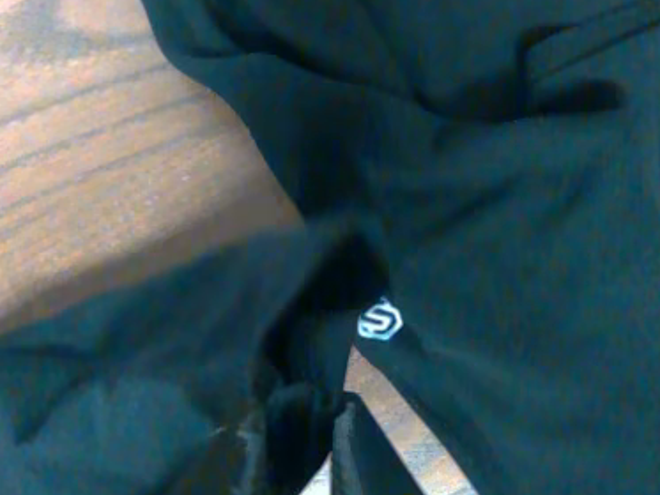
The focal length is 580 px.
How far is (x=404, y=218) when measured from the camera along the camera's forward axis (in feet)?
0.685

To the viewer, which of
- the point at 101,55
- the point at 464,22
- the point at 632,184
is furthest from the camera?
the point at 101,55

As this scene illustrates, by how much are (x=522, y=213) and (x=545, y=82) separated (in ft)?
0.163

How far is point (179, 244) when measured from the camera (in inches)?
9.15

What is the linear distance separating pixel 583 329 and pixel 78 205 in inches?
7.88

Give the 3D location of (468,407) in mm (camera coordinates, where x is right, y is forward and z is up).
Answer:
(49, 210, -57)

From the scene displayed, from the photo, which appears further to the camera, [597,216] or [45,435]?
[45,435]

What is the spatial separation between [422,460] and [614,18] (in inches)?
6.99

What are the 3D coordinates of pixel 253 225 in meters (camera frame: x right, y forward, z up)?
(-0.031, 0.232, 0.009)

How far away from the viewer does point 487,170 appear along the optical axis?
7.92 inches

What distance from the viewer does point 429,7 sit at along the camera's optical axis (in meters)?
0.218

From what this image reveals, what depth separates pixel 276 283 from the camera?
0.218 meters

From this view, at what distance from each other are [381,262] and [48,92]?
16.2cm

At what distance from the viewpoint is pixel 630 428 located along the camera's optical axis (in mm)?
201

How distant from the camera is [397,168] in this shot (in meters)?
0.208

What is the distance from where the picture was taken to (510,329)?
0.203m

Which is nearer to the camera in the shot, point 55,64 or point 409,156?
point 409,156

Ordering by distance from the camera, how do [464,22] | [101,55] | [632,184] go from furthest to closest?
1. [101,55]
2. [464,22]
3. [632,184]

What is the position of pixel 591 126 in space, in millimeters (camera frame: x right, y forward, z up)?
(88, 197, 41)

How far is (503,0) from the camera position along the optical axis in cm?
21.5

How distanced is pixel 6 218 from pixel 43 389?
74 mm

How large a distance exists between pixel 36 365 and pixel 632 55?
0.834 feet

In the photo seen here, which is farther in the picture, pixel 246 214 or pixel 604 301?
pixel 246 214
